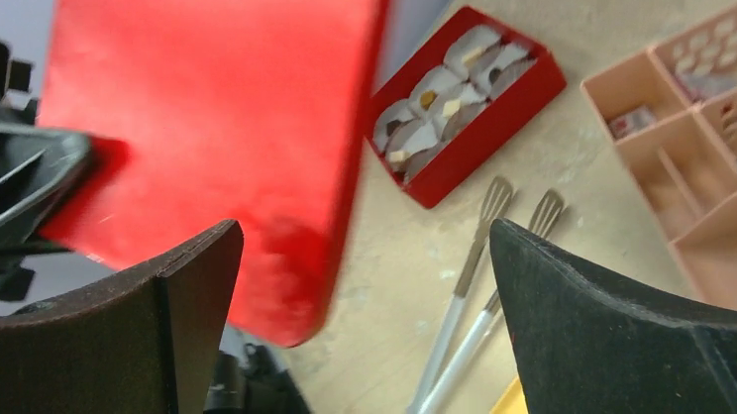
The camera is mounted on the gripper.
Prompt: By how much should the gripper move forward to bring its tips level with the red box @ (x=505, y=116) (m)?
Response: 0.312 m

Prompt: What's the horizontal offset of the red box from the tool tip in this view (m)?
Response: 0.169 m to the right

